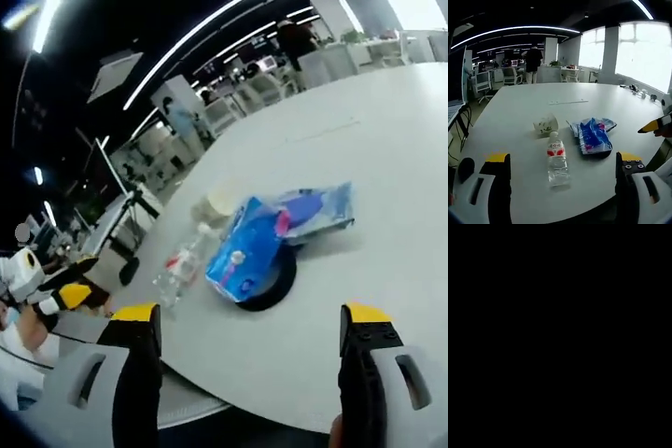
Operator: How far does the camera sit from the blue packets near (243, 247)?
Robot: Roughly 0.26 m.
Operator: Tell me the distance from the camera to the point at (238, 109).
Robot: Approximately 3.22 m.
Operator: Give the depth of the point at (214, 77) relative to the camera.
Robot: The depth is 2.88 m.
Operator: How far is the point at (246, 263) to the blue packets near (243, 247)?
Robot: approx 0.02 m
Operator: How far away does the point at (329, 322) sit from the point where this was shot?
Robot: The camera is 0.17 m from the point at (329, 322).
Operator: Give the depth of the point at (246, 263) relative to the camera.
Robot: 0.25 m or so.
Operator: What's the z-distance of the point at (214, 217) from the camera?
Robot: The camera is 0.42 m from the point at (214, 217).
